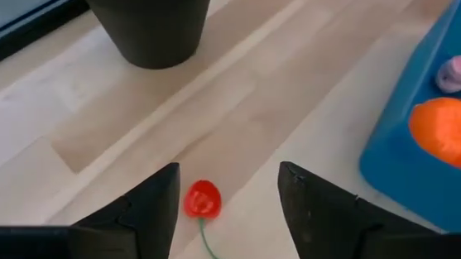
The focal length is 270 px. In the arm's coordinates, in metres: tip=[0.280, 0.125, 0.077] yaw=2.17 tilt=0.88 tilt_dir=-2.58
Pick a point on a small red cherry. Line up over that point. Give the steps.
Small red cherry: pixel (201, 200)
Spot straight below the gripper: (211, 214)
Error right in the picture: about -0.005 m
Error up in the picture: about 0.008 m
Picture right, in the arm's axes = (cos(yaw), sin(yaw)) = (cos(2.17), sin(2.17)) = (-0.564, 0.826)
Picture up, in the arm's axes = (-sin(yaw), cos(yaw)) = (-0.826, -0.564)
Move = error right * picture right + error up * picture up = -0.005 * (-0.564, 0.826) + 0.008 * (-0.826, -0.564) = (-0.004, -0.009) m
Goal = tip + move = (0.280, 0.125) + (-0.004, -0.009) = (0.276, 0.116) m
Distance to move = sqrt((-0.004)^2 + (-0.009)^2) = 0.010 m
Lined up already (within 0.02 m)? 0.010 < 0.02, so yes
